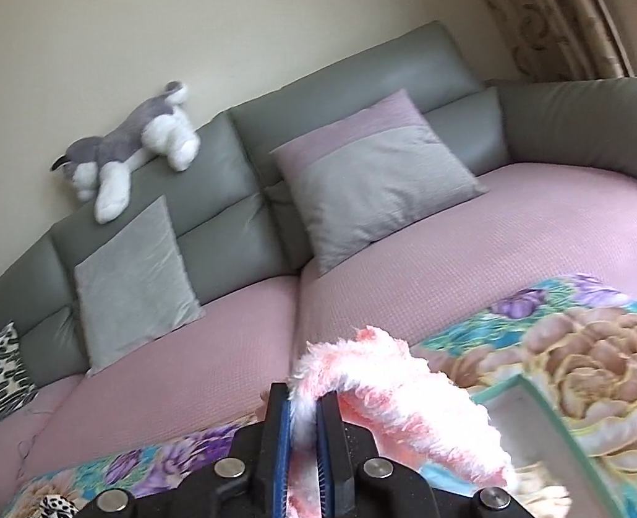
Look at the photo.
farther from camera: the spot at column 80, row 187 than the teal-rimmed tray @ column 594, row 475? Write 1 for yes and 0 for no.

1

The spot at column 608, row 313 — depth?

around 31.6 cm

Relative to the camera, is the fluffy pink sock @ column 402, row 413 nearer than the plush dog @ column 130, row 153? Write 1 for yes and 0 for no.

1

